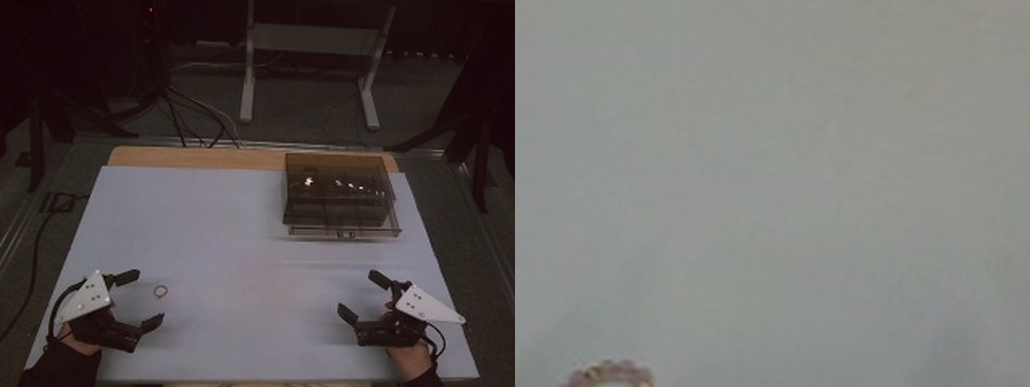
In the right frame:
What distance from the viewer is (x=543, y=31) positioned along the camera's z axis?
29.4 centimetres

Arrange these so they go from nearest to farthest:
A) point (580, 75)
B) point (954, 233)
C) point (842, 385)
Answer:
point (842, 385) → point (954, 233) → point (580, 75)

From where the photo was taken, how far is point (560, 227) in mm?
222

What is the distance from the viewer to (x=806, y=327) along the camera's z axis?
201 millimetres

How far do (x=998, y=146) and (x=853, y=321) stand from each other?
91 millimetres

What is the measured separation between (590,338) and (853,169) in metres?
0.099

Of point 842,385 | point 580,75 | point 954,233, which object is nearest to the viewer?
point 842,385

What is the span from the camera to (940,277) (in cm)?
21.4

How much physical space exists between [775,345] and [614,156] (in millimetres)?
88

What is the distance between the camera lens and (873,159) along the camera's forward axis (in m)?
0.247

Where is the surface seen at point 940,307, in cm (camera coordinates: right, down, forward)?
(4.6, 3.1, 20.7)

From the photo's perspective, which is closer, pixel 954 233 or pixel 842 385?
pixel 842 385

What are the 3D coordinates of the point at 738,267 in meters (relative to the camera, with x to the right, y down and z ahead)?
(-0.010, 0.021, 0.214)

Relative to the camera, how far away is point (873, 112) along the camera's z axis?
0.263 meters

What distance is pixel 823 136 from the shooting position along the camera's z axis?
25.4 centimetres

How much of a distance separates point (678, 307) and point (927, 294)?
0.069 meters

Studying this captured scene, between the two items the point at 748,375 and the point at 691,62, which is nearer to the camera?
the point at 748,375

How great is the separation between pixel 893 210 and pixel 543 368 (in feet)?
0.364

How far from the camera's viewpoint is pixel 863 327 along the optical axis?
20.1cm

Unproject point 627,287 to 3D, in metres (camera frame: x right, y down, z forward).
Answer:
(-0.040, 0.026, 0.208)

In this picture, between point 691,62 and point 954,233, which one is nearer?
point 954,233

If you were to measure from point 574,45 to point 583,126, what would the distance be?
0.050 metres

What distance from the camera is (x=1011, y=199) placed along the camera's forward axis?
235 millimetres
